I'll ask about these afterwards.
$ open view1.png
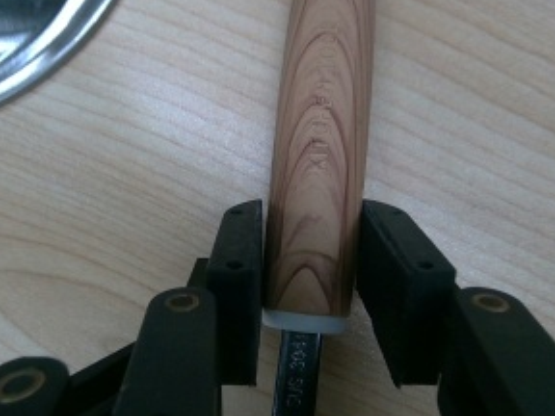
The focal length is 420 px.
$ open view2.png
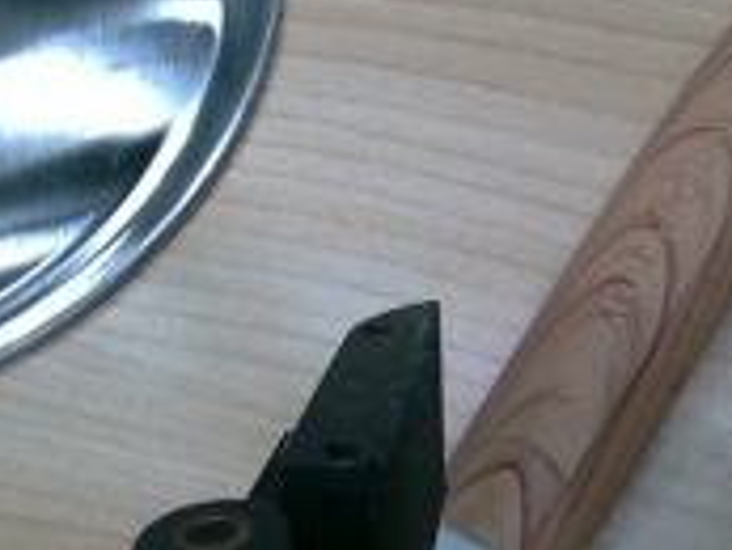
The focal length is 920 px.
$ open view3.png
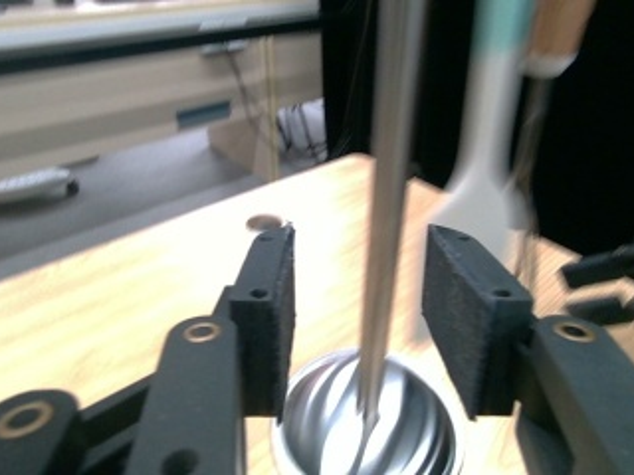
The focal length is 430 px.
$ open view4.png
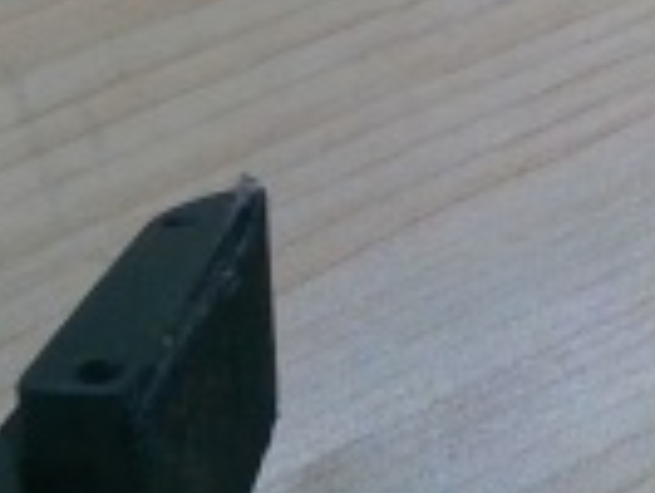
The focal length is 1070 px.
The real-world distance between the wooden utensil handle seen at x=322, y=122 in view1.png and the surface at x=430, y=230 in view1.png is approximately 5 cm.
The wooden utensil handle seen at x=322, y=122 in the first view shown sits 9 cm from the camera.
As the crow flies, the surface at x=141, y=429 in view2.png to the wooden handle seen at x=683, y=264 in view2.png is 9 cm.
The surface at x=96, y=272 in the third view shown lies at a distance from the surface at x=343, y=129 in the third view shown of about 117 cm.
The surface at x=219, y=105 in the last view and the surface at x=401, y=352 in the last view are 5 cm apart.
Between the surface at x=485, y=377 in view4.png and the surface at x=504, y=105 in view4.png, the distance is 4 cm.
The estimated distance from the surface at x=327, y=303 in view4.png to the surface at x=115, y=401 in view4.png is 8 cm.
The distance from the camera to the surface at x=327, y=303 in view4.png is 16 cm.
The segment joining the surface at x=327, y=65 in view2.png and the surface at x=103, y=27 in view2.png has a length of 4 cm.
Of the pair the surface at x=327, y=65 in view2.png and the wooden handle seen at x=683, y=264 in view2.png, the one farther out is the surface at x=327, y=65 in view2.png.
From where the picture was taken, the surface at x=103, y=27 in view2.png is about 17 cm away.
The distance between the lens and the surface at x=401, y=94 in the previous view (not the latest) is 18 cm.
